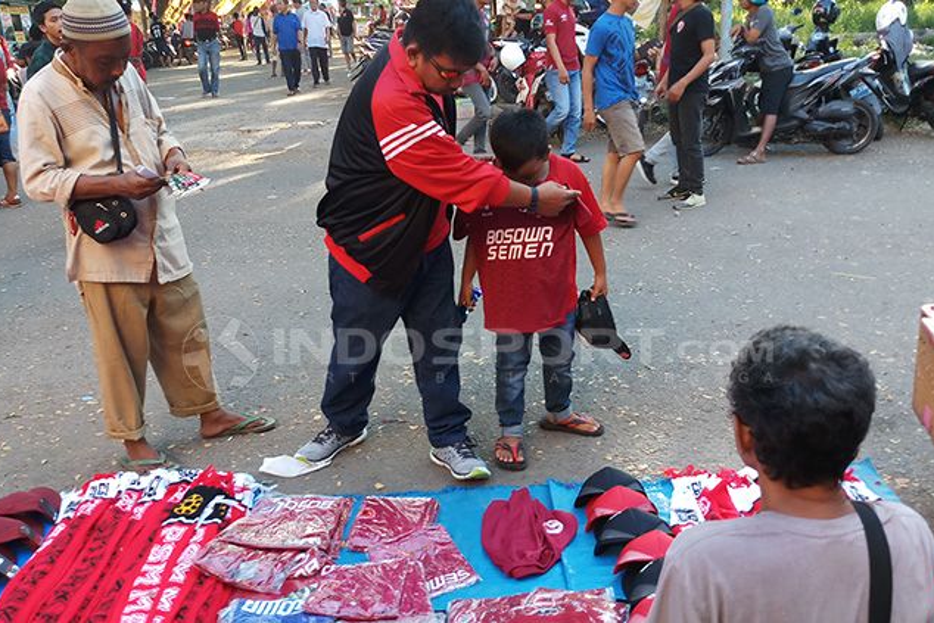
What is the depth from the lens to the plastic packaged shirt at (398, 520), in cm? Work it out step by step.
Edges: (352, 523), (434, 523)
Physical size across the line of sight ≈ 30.0 cm
Size in pixels = 434 − 352 = 82 px
Focal length ≈ 820 px
Depth = focal length × physical size ÷ size in pixels = 820 × 30.0 ÷ 82 = 300.0 cm
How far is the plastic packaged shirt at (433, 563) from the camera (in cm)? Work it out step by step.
Edges: (367, 551), (479, 580)
Physical size across the line of sight ≈ 39.9 cm
Size in pixels = √((479 − 367)² + (580 − 551)²) = 116 px
Depth = focal length × physical size ÷ size in pixels = 820 × 39.9 ÷ 116 = 282.1 cm
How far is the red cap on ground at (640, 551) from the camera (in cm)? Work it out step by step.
Edges: (617, 557), (673, 538)
Physical size across the line of sight ≈ 19.0 cm
Size in pixels = √((673 − 617)² + (557 − 538)²) = 59 px
Depth = focal length × physical size ÷ size in pixels = 820 × 19.0 ÷ 59 = 264.1 cm
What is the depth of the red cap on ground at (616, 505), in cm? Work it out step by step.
Edges: (585, 527), (656, 508)
Physical size across the line of sight ≈ 25.9 cm
Size in pixels = √((656 − 585)² + (527 − 508)²) = 73 px
Depth = focal length × physical size ÷ size in pixels = 820 × 25.9 ÷ 73 = 290.9 cm
